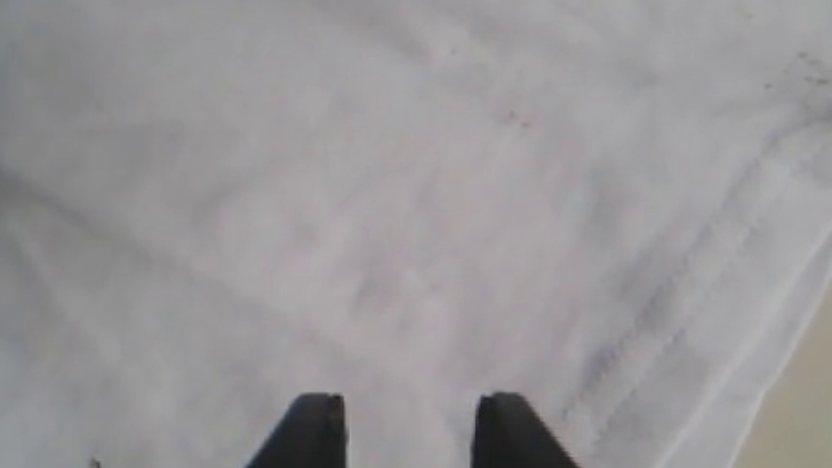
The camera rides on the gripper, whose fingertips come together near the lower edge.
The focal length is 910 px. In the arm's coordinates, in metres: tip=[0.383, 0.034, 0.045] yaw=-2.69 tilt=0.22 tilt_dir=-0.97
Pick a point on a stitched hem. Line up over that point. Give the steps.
Stitched hem: pixel (688, 302)
Where the gripper would land: (410, 325)
Gap right in the picture ≈ 0.055 m
Gap up in the picture ≈ 0.006 m
Picture right, in the arm's axes = (cos(yaw), sin(yaw)) = (cos(-2.69), sin(-2.69)) = (-0.900, -0.436)
Picture up, in the arm's axes = (-sin(yaw), cos(yaw)) = (0.436, -0.900)
Move = gap right * picture right + gap up * picture up = 0.055 * (-0.900, -0.436) + 0.006 * (0.436, -0.900) = (-0.047, -0.029) m
Target = tip + move = (0.383, 0.034) + (-0.047, -0.029) = (0.336, 0.005) m
Distance to move = sqrt((-0.047)^2 + (-0.029)^2) = 0.055 m
Lined up to begin with (within 0.02 m)? 0.055 >= 0.02, so no
